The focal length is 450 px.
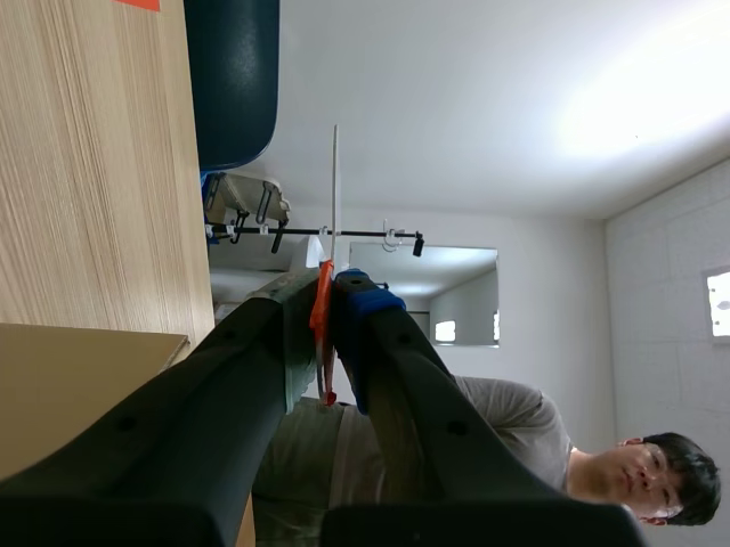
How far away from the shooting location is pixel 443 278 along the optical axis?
2.790m

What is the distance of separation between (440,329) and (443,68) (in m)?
1.867

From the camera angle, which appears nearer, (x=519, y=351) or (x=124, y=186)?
(x=124, y=186)

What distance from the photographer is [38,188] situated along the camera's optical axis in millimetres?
246

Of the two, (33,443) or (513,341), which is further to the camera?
(513,341)

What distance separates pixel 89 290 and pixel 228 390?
277mm

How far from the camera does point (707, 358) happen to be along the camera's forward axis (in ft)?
6.010

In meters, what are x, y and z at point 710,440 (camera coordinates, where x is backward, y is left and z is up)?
(-1.809, -1.389, -0.698)

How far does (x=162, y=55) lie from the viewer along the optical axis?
0.394 m

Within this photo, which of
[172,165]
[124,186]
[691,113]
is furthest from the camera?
[691,113]

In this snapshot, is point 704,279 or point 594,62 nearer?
point 594,62

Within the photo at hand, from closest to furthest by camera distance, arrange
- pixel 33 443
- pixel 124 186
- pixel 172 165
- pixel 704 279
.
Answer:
pixel 33 443, pixel 124 186, pixel 172 165, pixel 704 279

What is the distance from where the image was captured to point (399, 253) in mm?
2587

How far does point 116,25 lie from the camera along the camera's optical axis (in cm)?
31.8

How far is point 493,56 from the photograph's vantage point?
4.231ft

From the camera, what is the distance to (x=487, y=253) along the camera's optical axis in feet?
8.274

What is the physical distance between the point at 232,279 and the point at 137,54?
200.6 centimetres

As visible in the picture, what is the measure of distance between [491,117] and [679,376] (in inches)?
57.22

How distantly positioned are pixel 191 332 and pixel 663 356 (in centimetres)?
225.5

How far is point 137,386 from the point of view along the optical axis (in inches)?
6.48

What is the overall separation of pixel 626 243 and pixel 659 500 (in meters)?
1.839

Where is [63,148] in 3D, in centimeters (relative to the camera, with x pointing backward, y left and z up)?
(-26.5, 18.6, 7.4)

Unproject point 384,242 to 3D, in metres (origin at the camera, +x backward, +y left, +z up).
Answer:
(-2.319, -0.065, 0.150)
